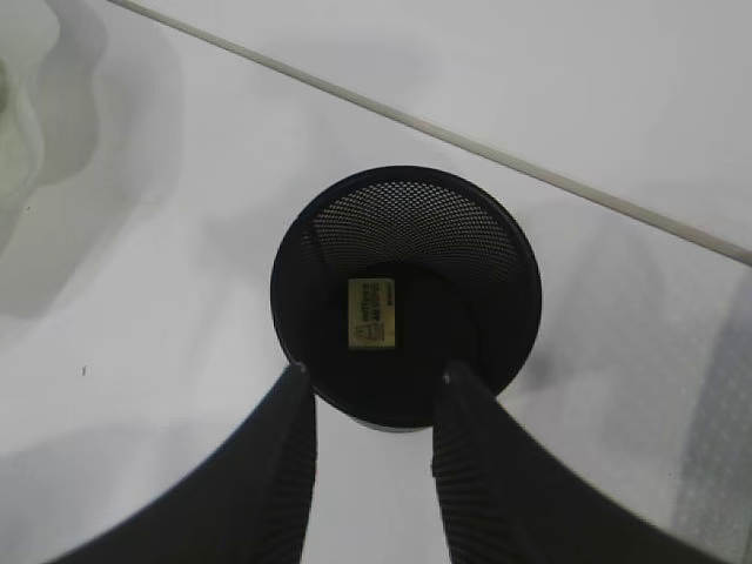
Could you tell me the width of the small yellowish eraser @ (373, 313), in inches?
0.8 in.
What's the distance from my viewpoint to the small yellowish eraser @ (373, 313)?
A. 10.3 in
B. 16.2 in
A
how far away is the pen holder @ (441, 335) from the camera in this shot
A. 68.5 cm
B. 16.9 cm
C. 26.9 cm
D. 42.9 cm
C
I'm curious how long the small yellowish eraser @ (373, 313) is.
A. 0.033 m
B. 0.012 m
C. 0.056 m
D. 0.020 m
A
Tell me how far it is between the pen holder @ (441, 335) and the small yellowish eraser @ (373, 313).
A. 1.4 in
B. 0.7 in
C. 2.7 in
A
